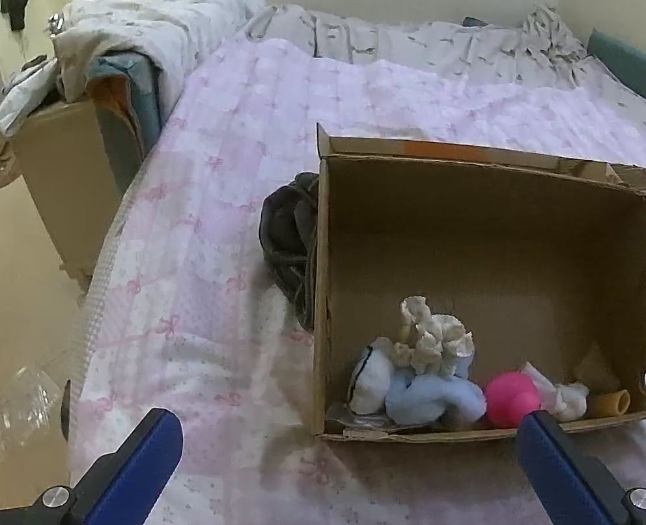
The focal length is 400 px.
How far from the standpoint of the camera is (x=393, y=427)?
0.245 metres

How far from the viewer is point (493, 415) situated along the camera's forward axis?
26.7 cm

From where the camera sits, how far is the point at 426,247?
355 millimetres

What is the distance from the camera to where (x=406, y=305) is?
259mm

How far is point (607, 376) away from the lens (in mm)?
289

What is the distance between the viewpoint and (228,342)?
341mm

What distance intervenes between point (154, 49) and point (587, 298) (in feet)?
2.024

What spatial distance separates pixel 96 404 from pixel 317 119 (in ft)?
1.910

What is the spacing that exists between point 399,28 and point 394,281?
1.176 m

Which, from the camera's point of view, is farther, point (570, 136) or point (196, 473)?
point (570, 136)

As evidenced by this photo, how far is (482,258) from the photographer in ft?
1.144

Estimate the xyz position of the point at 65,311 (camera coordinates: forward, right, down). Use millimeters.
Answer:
(1020, -776, 129)

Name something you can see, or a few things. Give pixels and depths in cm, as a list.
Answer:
- cardboard box [491,268]: 34.4 cm

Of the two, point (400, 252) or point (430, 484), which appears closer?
point (430, 484)

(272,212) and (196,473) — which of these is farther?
(272,212)

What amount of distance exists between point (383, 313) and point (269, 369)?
0.349ft

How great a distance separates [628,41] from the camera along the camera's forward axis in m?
1.041

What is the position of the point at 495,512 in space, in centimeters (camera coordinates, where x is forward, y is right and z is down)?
(22.2, 12.0, 17.5)
